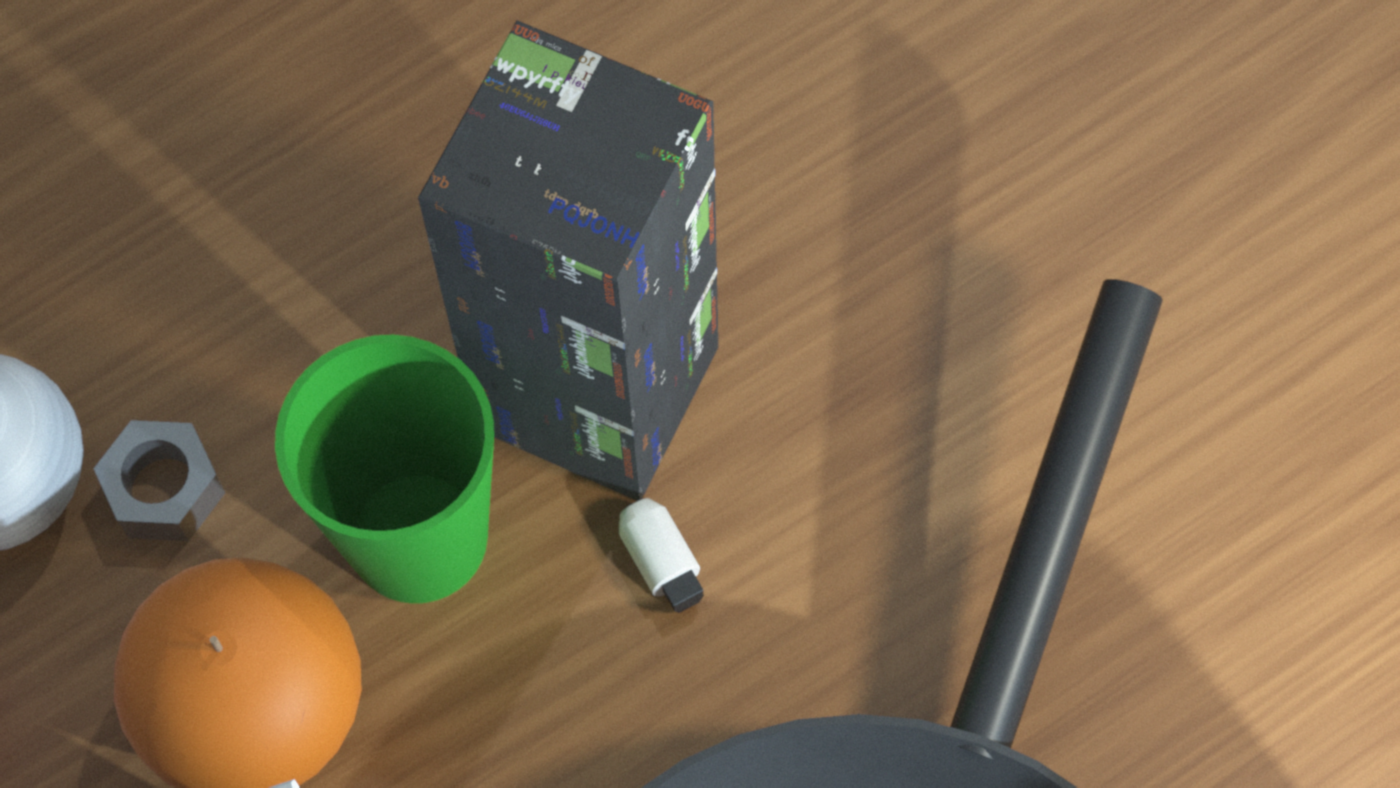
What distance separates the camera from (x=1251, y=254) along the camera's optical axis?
1.076 meters

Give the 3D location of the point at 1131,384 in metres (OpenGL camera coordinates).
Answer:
(0.150, 0.003, -0.989)

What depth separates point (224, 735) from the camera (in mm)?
941

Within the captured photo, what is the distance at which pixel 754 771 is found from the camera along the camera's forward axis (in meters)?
0.973

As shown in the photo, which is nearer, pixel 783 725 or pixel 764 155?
pixel 783 725

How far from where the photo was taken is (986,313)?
3.505 feet

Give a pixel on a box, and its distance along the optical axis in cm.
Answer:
[579, 254], 85.9 cm

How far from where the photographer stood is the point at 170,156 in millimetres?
1097

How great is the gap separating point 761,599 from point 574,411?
0.105 meters

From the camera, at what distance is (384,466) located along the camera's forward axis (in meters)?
1.031

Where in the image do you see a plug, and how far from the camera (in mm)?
(661,554), 1017 mm

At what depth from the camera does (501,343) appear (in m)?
0.954

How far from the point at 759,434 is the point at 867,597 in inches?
2.91

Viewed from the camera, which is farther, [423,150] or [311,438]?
[423,150]

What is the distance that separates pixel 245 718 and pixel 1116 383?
31.7 cm

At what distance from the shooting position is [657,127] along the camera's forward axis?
2.868 feet

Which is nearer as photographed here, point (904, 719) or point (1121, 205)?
point (904, 719)

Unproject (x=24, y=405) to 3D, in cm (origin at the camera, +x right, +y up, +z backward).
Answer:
(-23.5, -0.4, -99.2)

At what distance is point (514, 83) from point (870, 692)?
270 millimetres
